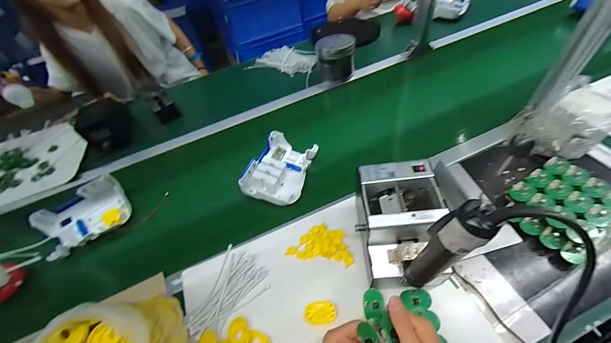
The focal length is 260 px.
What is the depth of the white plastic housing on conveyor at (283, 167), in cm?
65.1
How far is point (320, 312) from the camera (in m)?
0.457
